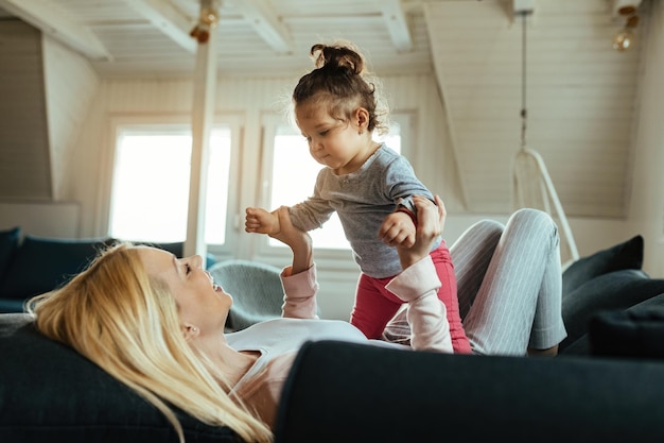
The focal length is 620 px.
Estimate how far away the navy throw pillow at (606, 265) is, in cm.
243.6
